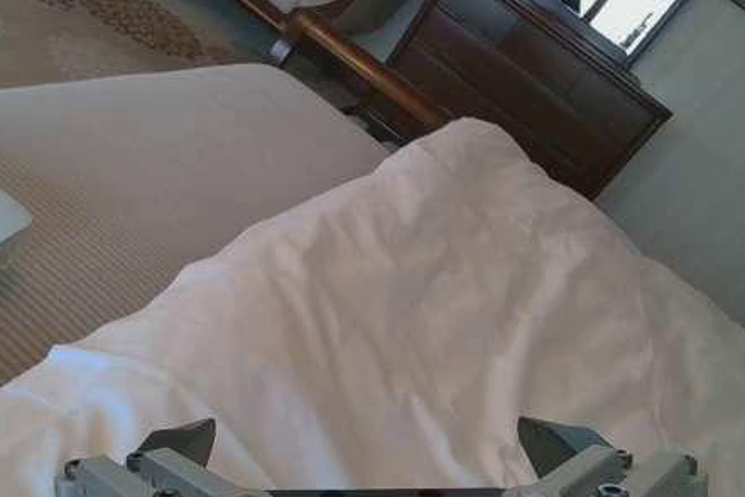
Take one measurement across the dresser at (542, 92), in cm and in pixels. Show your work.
Physical size ≈ 108.6 cm
Edge pixels: (423, 7), (631, 156)
Size in the image = √((631 − 423)² + (156 − 7)²) = 256 px
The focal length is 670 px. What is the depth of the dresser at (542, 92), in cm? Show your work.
Distance = focal length × physical size ÷ size in the image = 670 × 108.6 ÷ 256 = 284.2 cm
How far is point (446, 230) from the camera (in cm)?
85.4
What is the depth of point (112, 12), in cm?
247.7
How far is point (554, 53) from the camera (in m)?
2.76
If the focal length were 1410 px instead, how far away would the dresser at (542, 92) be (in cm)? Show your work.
Distance = focal length × physical size ÷ size in the image = 1410 × 108.6 ÷ 256 = 598.1 cm
